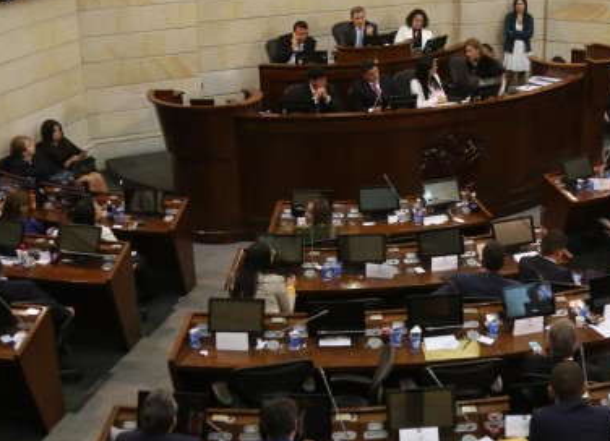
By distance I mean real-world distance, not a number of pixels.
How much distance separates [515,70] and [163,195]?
7.08 metres

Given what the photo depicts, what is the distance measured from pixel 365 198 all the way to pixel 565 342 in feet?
12.1

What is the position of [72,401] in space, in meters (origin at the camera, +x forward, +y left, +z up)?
(8.87, 1.76, -1.37)

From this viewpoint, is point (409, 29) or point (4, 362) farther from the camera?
point (409, 29)

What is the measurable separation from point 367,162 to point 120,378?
365cm

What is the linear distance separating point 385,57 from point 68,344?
6.02 metres

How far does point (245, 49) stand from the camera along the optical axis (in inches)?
603

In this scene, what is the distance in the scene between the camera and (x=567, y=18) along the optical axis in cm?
1632

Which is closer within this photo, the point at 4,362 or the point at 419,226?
the point at 4,362

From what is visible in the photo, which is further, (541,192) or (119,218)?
(541,192)

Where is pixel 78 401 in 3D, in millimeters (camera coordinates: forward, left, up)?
(8882, 1714, -1372)

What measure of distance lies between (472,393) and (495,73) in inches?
274

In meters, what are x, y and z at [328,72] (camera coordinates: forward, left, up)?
(13.32, -0.28, 1.76)

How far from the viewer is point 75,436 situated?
8391 mm

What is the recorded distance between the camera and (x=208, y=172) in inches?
453

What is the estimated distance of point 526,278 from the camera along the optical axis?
826cm

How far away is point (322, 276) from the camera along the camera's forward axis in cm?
897

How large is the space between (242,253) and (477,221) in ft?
7.43

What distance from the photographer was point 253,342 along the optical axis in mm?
7723

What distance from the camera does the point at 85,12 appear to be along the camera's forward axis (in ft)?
45.9

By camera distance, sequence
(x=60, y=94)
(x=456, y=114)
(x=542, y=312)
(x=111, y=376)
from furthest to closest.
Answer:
(x=60, y=94)
(x=456, y=114)
(x=111, y=376)
(x=542, y=312)

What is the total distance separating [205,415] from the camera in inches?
262

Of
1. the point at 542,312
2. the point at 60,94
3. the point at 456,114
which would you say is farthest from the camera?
the point at 60,94
